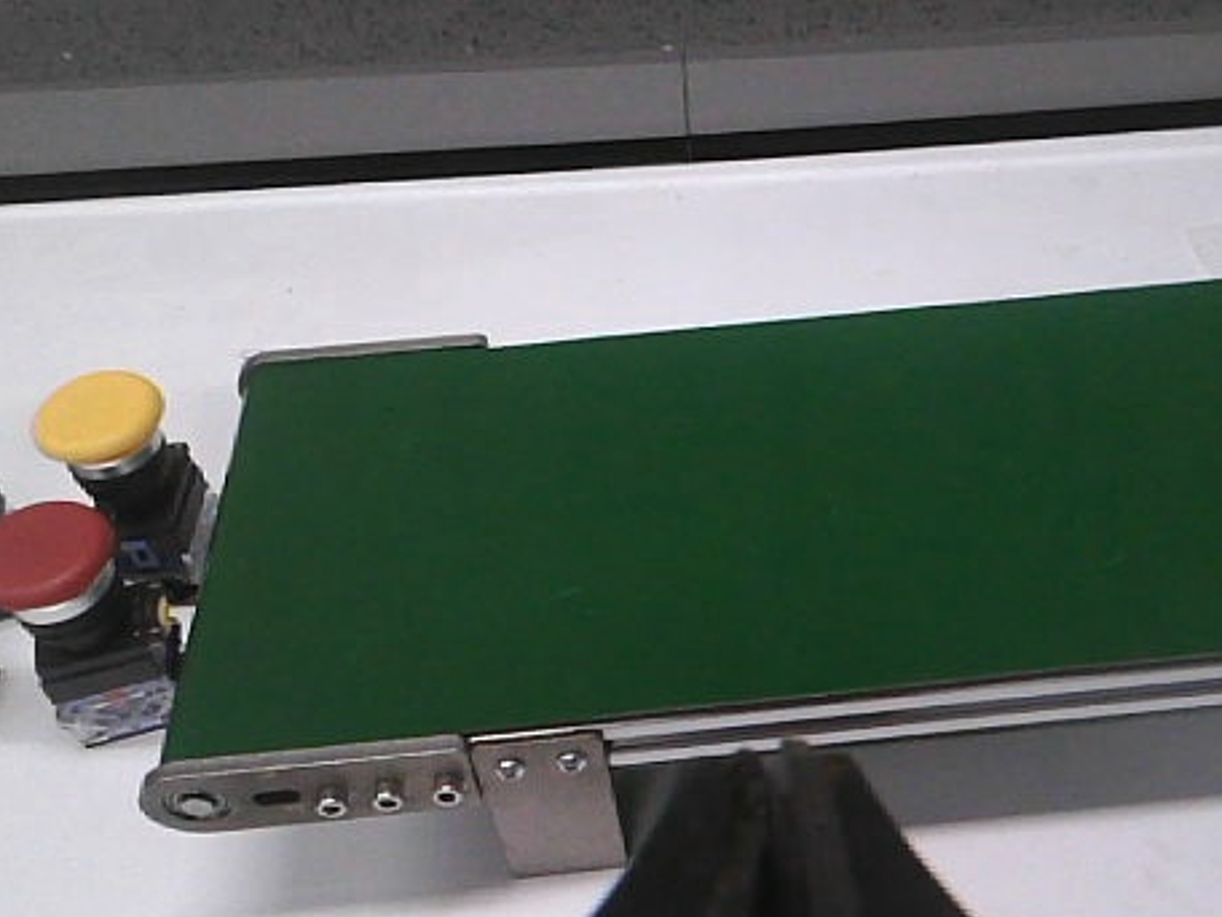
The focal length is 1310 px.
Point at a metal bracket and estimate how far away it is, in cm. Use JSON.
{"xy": [545, 789], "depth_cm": 34.7}
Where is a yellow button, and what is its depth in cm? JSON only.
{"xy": [100, 419], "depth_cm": 40.2}
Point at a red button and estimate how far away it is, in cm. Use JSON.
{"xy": [41, 559], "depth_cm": 36.6}
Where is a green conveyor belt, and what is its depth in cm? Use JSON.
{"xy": [861, 505], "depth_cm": 37.9}
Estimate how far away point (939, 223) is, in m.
0.584
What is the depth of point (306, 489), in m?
0.390
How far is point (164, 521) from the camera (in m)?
0.428
